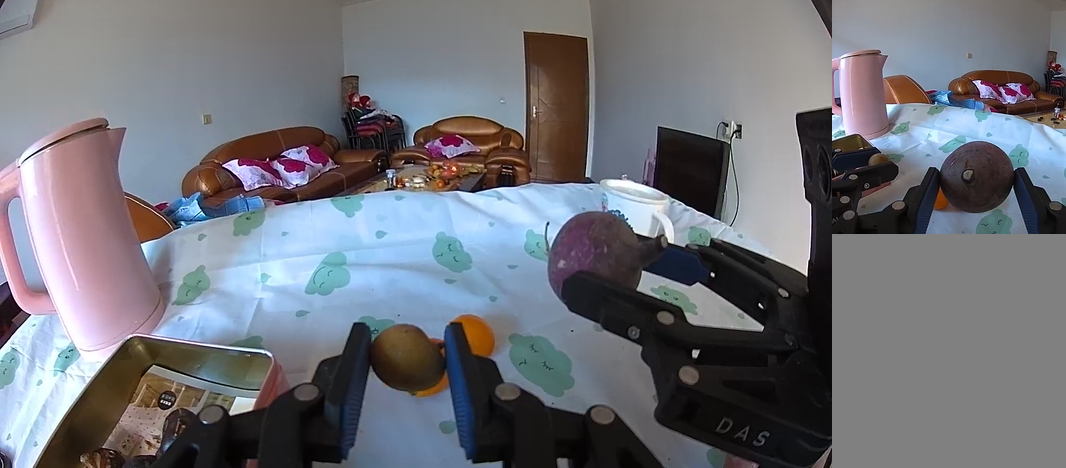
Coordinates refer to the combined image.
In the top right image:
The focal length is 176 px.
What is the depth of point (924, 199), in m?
0.084
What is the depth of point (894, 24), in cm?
203.4
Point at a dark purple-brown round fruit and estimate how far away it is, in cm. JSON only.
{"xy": [977, 176], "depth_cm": 9.9}
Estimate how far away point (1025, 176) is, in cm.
10.3
